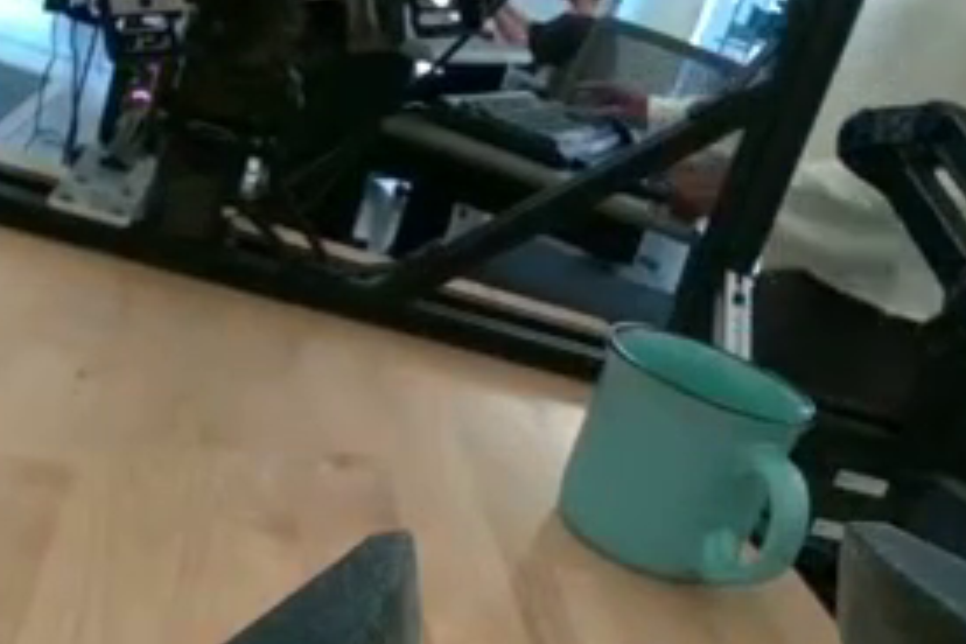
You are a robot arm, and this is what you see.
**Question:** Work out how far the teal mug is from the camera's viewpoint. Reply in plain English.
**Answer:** Relative to the camera, the teal mug sits at a depth of 20.6 in.

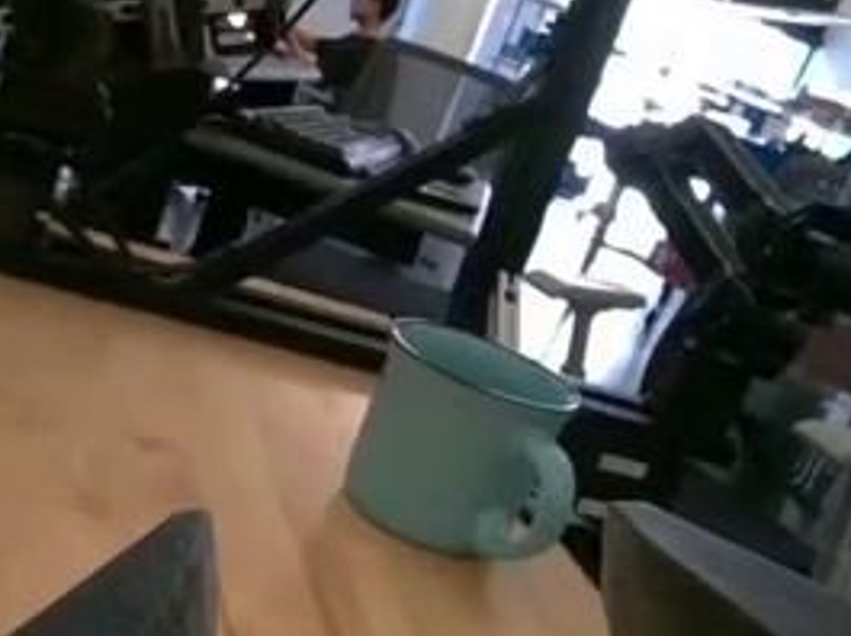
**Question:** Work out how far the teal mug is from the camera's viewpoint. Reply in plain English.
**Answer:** Relative to the camera, the teal mug sits at a depth of 20.6 in.

